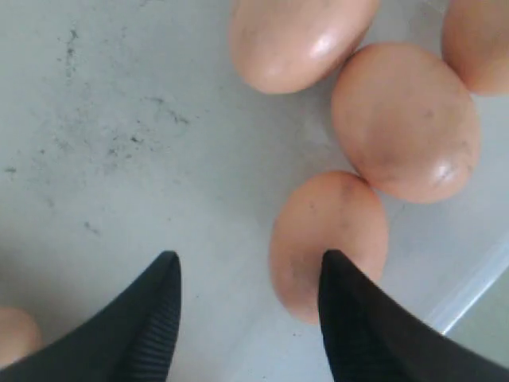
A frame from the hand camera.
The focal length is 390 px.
Input: To slide the smooth orange-brown oval egg at pixel [287, 44] away from the brown egg at pixel [406, 118], which way should I push it, right or left, from the camera's view? Format: JSON
Output: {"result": "left"}
Input: Which arrow key, right or left, moves a cursor on this image from the smooth orange-brown oval egg at pixel [287, 44] toward the brown egg at pixel [406, 118]? Format: JSON
Output: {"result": "right"}
Input: To drag a selection box from the center of the smooth orange-brown oval egg at pixel [287, 44] to the center of the brown egg at pixel [406, 118] in top-origin pixel coordinates, would the y displacement be negative or positive? Format: JSON
Output: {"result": "positive"}
